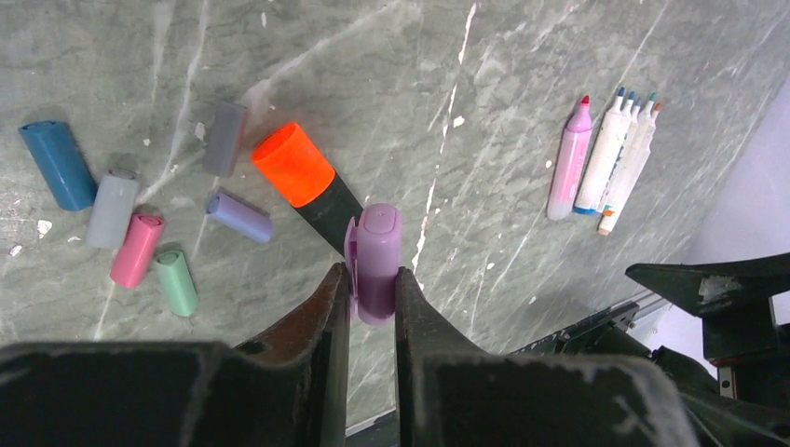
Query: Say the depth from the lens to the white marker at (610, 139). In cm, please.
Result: about 33.5 centimeters
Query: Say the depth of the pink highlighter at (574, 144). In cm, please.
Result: about 30.5 centimeters
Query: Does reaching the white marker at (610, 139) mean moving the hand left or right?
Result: right
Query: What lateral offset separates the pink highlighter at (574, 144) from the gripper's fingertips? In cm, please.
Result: right 14.2 centimeters
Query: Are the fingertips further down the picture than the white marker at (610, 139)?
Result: yes
